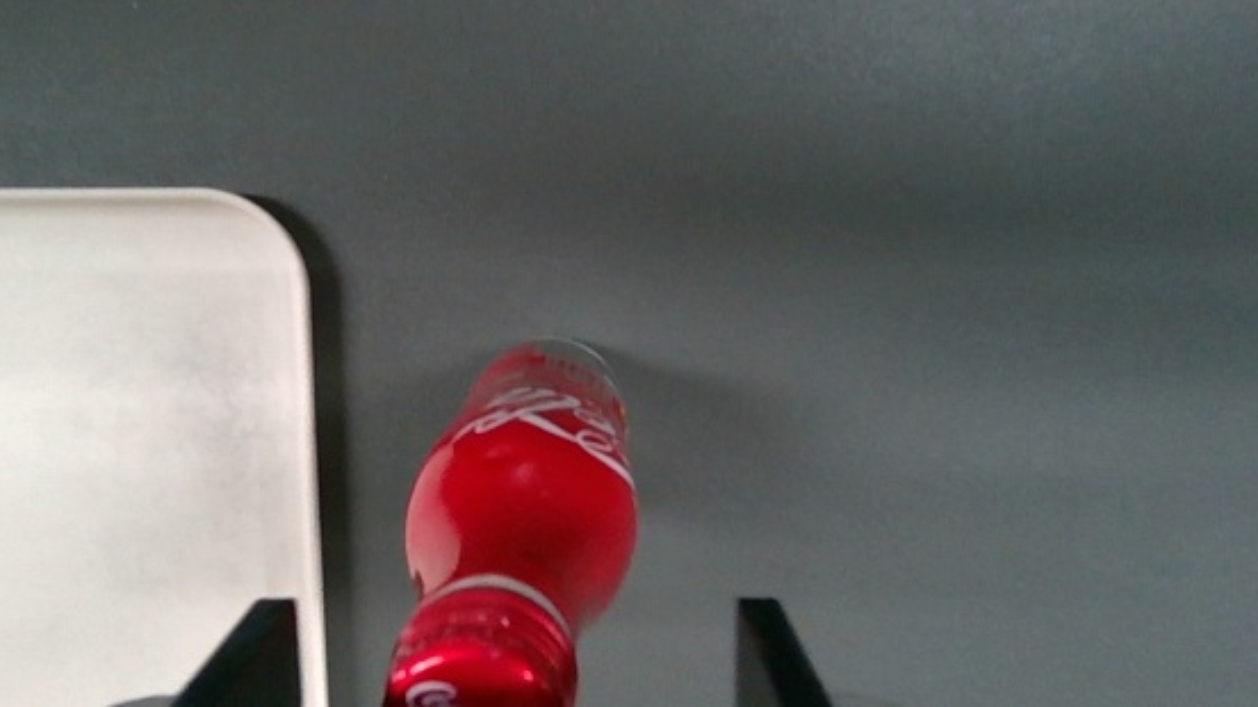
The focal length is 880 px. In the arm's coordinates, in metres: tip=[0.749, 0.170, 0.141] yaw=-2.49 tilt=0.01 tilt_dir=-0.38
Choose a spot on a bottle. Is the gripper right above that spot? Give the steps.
Bottle: at (518, 564)
Spot straight below the gripper: (506, 627)
Offset right in the picture ≈ 0.003 m
Offset up in the picture ≈ 0.018 m
Picture right, in the arm's axes = (cos(yaw), sin(yaw)) = (cos(-2.49), sin(-2.49)) = (-0.795, -0.606)
Picture up, in the arm's axes = (-sin(yaw), cos(yaw)) = (0.606, -0.795)
Move = offset right * picture right + offset up * picture up = 0.003 * (-0.795, -0.606) + 0.018 * (0.606, -0.795) = (0.009, -0.016) m
New position = tip + move = (0.749, 0.170) + (0.009, -0.016) = (0.758, 0.154) m
Distance to move = sqrt(0.009^2 + (-0.016)^2) = 0.018 m
Lined up (within 0.02 m)? 0.018 < 0.02, so yes
